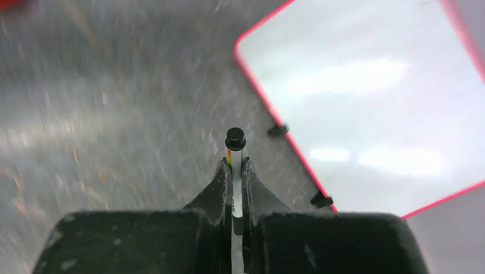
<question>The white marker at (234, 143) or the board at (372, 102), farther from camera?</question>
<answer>The board is further.</answer>
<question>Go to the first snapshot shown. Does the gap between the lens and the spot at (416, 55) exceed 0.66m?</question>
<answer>no</answer>
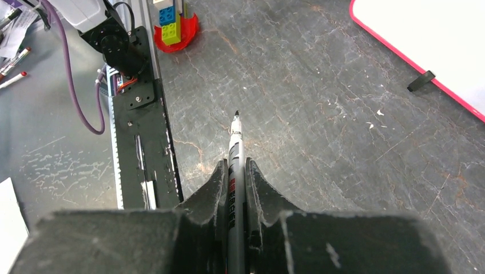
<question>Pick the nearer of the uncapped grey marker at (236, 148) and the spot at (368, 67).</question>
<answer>The uncapped grey marker at (236, 148), by the look of it.</answer>
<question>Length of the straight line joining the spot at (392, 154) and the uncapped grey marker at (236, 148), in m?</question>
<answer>Estimated: 0.307m.</answer>
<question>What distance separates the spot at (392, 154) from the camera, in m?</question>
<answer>I'd estimate 0.360m.</answer>
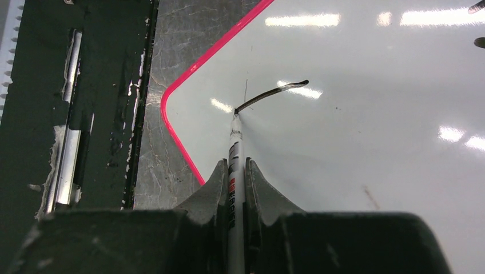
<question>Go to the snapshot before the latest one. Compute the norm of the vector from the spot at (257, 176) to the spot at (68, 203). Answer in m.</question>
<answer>That's roughly 0.536m.</answer>
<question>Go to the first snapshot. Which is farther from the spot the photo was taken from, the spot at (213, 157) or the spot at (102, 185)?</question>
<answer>The spot at (213, 157), by depth.</answer>
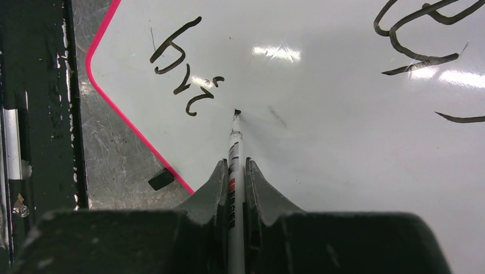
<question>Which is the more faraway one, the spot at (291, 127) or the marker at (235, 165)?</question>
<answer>The spot at (291, 127) is further away.</answer>
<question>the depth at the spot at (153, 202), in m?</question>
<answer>Around 0.262m.</answer>
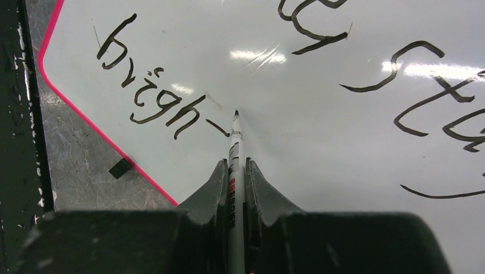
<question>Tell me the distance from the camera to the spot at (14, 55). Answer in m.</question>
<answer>It's roughly 0.264m from the lens.</answer>
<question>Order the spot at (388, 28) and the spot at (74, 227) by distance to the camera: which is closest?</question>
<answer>The spot at (74, 227) is the nearer one.</answer>
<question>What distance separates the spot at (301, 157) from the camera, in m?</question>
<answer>About 0.200m from the camera.</answer>
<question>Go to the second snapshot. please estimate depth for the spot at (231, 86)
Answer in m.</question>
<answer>Roughly 0.462m.</answer>
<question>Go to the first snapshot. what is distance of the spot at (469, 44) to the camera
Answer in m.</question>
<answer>0.361m or so.</answer>
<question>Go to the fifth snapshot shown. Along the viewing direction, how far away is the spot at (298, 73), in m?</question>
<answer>0.175m.</answer>
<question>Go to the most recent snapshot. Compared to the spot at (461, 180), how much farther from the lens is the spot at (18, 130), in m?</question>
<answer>About 0.088m further away.</answer>
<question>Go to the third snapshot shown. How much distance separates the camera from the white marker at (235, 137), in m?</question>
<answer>The camera is 0.158m from the white marker at (235, 137).</answer>
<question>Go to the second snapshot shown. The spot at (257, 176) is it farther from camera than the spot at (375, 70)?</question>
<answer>no</answer>
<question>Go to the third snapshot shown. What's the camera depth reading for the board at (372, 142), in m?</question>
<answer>Its depth is about 0.157m.</answer>
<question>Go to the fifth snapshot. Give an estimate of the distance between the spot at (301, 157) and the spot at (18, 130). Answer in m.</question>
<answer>0.294m or so.</answer>
